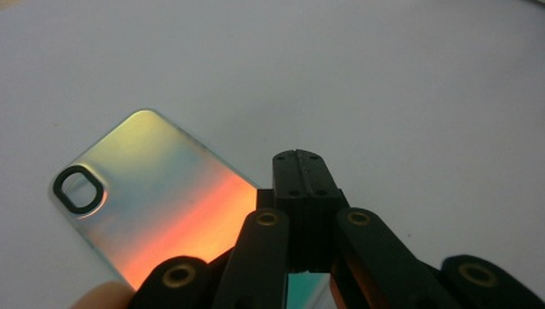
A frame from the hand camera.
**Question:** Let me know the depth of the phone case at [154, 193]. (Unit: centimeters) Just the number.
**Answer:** 15.7

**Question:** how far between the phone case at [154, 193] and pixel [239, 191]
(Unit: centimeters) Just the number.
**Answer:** 4.8

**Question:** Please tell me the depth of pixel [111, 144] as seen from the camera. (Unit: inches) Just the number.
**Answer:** 6.9

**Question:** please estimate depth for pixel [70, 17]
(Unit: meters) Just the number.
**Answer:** 0.246

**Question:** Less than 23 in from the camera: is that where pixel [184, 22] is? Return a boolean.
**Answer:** true

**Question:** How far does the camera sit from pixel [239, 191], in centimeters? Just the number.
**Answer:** 15.7

